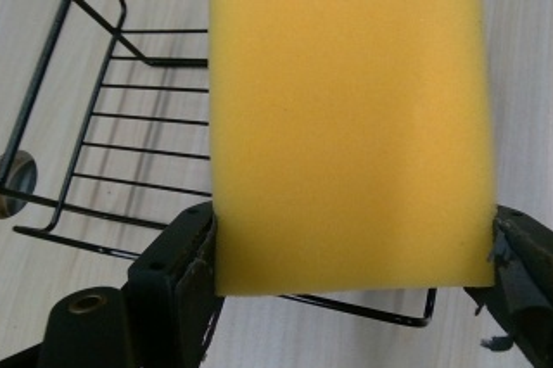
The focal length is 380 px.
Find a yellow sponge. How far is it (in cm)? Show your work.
Location: (349, 132)
Edge pixels: (211, 148), (489, 143)
Apparent span = sqrt((489 - 211)**2 + (148 - 143)**2) = 278 px
Real span ~ 6.5 cm
Distance = focal length * real span / apparent span = 380 * 6.5 / 278 = 8.9 cm
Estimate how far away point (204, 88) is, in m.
0.237
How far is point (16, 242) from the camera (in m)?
0.244
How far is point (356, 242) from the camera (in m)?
0.084
